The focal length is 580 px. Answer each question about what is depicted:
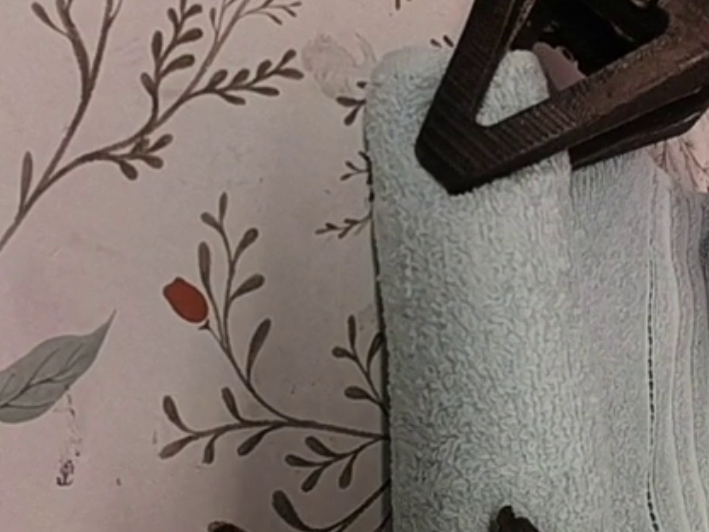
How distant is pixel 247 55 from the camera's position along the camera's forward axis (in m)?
0.134

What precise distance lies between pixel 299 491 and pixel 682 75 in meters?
0.125

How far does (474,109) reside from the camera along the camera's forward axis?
0.126 meters

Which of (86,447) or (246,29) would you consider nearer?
(86,447)

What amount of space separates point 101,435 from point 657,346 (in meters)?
0.168

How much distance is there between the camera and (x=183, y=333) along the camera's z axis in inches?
4.61

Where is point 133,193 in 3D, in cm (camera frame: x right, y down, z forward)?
(-4.7, -1.5, 11.6)

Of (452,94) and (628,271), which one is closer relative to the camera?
(452,94)

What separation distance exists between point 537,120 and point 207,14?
8.3 centimetres

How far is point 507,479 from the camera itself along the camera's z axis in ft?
0.356

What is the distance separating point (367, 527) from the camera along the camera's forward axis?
0.130m

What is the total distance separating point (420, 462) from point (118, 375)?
6.4cm

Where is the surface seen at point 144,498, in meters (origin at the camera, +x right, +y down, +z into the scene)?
(-0.043, 0.047, 0.107)

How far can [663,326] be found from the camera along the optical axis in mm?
181

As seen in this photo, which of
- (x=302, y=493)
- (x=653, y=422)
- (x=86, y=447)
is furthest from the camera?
(x=653, y=422)

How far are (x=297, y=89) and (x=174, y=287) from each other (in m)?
0.058

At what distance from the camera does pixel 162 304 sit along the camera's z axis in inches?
4.56

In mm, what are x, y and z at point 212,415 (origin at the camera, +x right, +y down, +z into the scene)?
(-30, 31, 117)

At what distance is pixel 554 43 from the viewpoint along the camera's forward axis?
0.152 meters

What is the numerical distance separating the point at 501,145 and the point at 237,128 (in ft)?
0.197

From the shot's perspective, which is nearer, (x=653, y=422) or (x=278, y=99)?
(x=278, y=99)

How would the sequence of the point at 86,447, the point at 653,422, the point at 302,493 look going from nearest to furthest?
1. the point at 86,447
2. the point at 302,493
3. the point at 653,422

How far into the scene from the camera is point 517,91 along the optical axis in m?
0.127
